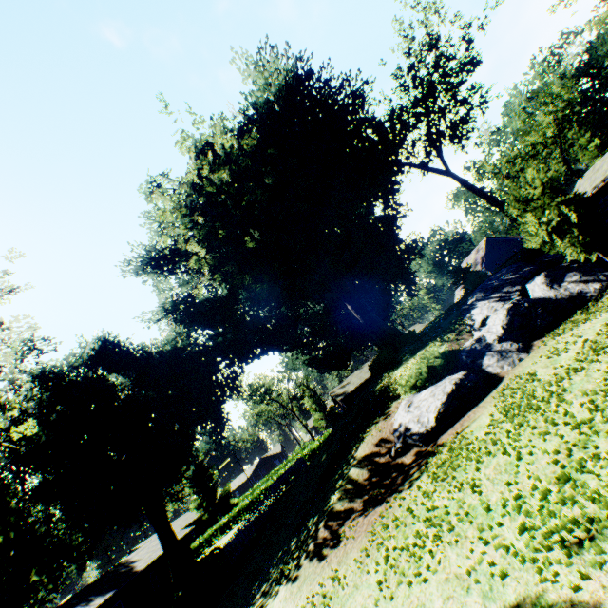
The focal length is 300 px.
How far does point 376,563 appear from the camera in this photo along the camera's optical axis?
6145mm

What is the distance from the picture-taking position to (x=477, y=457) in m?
7.05

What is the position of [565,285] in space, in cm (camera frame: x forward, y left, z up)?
(1236, -1064, 75)

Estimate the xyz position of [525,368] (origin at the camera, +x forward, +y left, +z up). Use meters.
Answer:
(10.31, -7.52, -2.18)

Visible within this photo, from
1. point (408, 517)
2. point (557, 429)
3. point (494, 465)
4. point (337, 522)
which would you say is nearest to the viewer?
point (557, 429)

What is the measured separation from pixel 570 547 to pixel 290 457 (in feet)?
243

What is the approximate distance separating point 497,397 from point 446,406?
189cm

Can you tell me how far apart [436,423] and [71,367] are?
3197 centimetres

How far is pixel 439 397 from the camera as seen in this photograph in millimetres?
11367

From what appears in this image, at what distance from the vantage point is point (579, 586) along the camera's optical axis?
10.1 feet

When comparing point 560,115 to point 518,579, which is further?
point 560,115

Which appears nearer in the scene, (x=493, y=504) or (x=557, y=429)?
(x=493, y=504)

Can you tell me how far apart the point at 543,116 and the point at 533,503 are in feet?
198

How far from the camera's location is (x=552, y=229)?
9.90 m

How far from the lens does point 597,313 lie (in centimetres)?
989

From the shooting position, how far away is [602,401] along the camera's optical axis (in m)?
5.53

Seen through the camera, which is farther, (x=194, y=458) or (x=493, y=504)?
(x=194, y=458)

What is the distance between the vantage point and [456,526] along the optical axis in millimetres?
5434

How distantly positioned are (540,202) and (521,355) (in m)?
5.52

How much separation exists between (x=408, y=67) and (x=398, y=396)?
82.5 ft

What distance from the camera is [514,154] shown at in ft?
155

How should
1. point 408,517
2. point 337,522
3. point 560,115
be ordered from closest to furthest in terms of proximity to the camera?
point 408,517
point 337,522
point 560,115

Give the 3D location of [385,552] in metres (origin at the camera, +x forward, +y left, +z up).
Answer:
(6.40, -1.71, -5.23)
